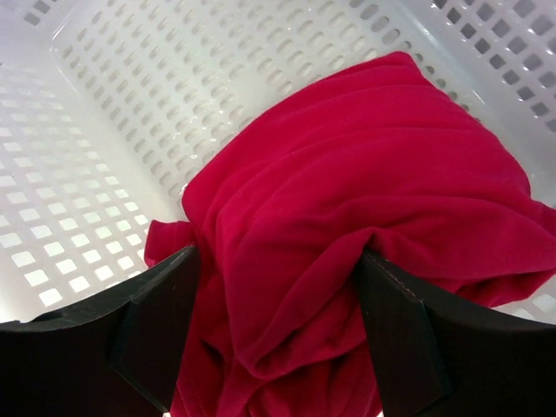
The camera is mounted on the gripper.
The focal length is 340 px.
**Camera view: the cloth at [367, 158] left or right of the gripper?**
Right

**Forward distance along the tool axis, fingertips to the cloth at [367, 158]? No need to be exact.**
2 cm

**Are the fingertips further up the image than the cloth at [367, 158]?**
No

